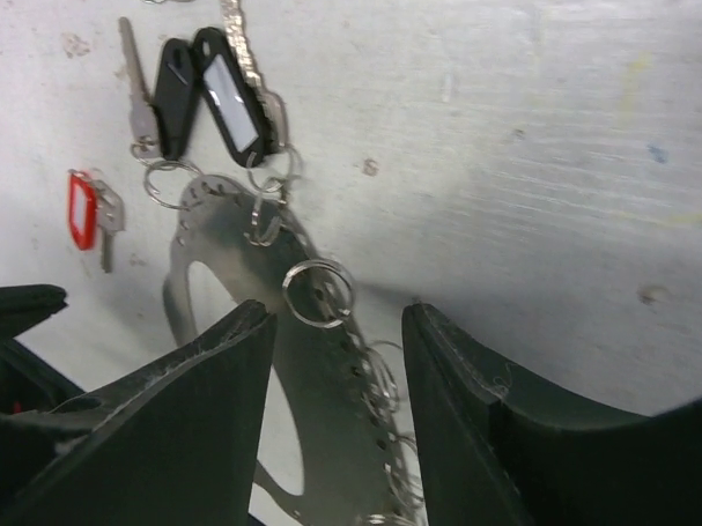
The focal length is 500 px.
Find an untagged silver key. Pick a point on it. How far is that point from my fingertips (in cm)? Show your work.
Where the fingertips would meet: pixel (337, 309), depth ≈ 14.9 cm
Untagged silver key: pixel (145, 149), depth ≈ 20.9 cm
Ahead = object depth - fingertip depth = 20.9 - 14.9 = 6.0 cm
Right of the fingertips ≈ -8.2 cm
Down from the fingertips ≈ -5.9 cm
Straight-line distance = sqrt(ahead^2 + right^2 + down^2) = sqrt(6.0^2 + (-8.2)^2 + (-5.9)^2) = 11.7 cm
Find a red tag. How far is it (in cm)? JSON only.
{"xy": [80, 216], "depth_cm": 26.0}
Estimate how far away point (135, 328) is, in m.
0.27
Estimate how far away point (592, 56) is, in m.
0.10
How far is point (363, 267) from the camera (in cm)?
15.9
